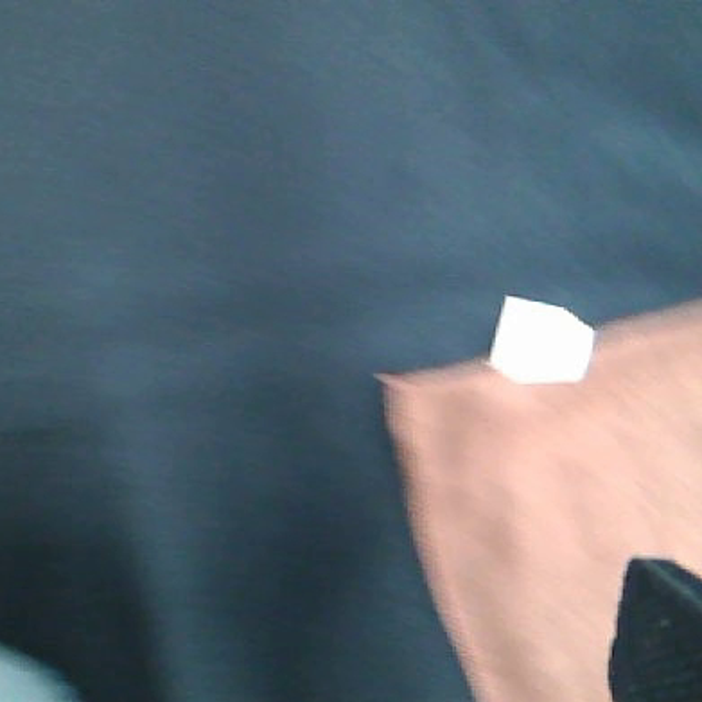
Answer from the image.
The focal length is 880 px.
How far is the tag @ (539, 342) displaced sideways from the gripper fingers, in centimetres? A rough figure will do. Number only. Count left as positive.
-12
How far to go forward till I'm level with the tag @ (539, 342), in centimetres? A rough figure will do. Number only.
29
